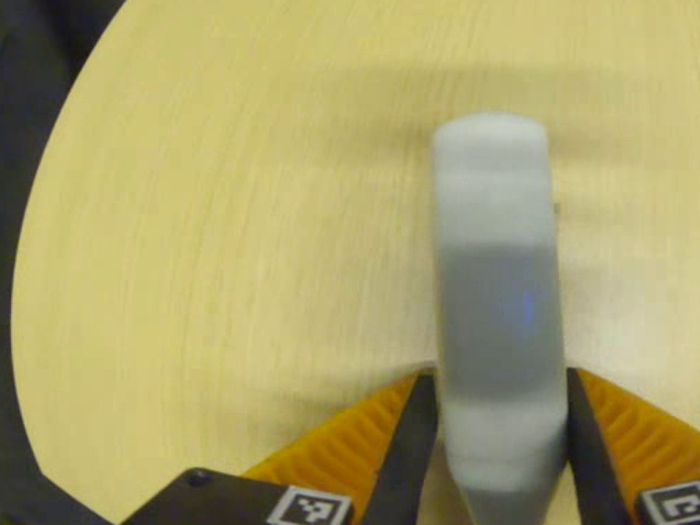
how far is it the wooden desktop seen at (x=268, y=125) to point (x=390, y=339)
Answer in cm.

Around 13.8 cm, point to point.

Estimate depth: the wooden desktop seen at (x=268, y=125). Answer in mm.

224 mm, roughly.

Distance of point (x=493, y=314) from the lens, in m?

Approximately 0.128 m.

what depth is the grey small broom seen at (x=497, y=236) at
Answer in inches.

Roughly 5.1 in.

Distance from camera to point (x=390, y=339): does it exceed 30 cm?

no

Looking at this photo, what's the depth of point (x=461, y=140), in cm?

13.5 cm or so.

